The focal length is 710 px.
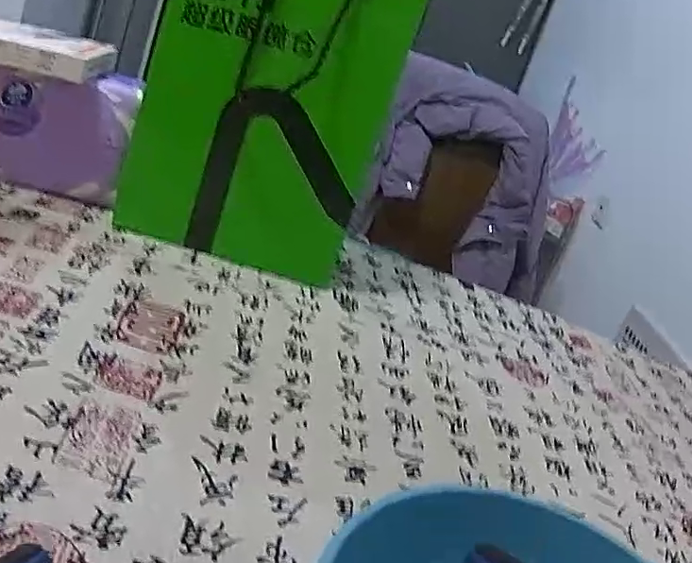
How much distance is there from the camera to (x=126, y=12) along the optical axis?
155.21 inches

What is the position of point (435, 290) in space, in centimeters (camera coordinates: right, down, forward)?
(8.3, 0.7, 65.1)

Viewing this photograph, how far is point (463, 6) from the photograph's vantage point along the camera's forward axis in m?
2.96

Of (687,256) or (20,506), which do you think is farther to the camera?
(687,256)

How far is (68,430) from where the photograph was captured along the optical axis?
29.4 cm

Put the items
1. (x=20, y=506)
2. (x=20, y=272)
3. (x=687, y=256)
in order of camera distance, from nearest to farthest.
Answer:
(x=20, y=506) < (x=20, y=272) < (x=687, y=256)

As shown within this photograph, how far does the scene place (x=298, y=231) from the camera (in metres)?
0.54

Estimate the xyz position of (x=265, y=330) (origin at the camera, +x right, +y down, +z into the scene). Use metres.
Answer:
(-0.052, 0.031, 0.454)

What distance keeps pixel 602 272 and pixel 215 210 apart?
158.1 centimetres

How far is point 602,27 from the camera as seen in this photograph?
233.0 centimetres

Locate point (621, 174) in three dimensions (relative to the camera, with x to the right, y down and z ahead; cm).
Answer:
(80.3, -32.7, 193.8)

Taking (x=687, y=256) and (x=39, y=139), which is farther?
(x=687, y=256)

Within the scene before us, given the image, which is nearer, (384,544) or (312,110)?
(384,544)

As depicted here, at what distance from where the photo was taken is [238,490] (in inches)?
11.84

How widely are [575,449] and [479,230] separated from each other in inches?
31.30

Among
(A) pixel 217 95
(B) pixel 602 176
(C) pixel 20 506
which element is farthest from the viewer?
(B) pixel 602 176

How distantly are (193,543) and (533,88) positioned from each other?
2.93m

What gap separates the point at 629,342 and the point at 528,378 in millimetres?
1212

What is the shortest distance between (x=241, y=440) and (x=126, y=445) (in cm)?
6.0

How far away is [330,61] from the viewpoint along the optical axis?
1.618ft

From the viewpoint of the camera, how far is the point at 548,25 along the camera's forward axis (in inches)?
116.07

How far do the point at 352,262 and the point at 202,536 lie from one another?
39.2 cm

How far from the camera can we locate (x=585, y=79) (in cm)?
239.0
